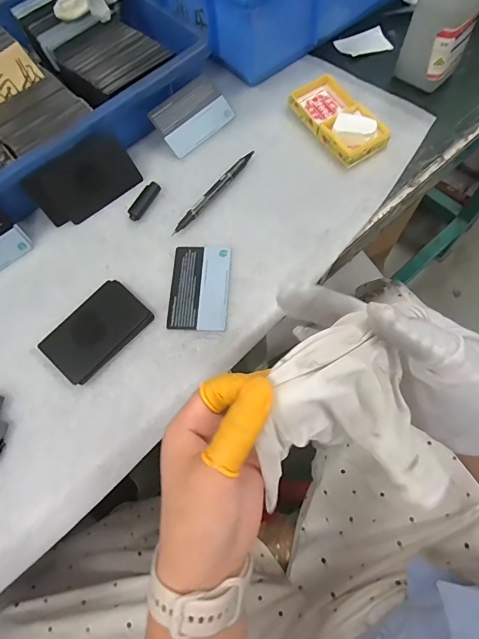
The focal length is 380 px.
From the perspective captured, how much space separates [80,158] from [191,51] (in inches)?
6.41

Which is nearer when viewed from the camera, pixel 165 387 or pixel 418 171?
pixel 165 387

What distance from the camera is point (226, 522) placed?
0.634 ft

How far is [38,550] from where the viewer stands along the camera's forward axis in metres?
0.285

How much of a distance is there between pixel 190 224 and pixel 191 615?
1.000ft

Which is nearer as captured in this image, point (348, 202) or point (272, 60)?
point (348, 202)

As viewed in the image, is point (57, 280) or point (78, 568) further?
point (78, 568)

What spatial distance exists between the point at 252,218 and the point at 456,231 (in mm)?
887

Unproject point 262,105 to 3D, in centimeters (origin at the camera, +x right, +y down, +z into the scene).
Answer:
(2.7, -24.3, 43.4)

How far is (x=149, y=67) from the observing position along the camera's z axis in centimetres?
38.0

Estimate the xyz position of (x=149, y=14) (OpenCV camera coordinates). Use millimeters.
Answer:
(-100, -337, 422)

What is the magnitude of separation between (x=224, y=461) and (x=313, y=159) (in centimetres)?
32.9

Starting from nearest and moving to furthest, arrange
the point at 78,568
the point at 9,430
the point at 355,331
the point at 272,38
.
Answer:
1. the point at 355,331
2. the point at 9,430
3. the point at 272,38
4. the point at 78,568

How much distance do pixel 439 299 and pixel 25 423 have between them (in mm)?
1092

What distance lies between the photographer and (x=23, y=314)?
0.351 metres

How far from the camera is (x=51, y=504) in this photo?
0.293m

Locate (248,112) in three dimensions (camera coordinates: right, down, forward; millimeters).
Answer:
(10, -233, 429)

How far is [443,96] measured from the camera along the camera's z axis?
1.395 ft

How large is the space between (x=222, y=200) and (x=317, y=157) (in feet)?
0.367

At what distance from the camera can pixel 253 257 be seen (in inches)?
14.27

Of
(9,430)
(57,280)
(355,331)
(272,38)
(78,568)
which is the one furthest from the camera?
(78,568)

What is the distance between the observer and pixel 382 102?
0.416 m

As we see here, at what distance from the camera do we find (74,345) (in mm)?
333
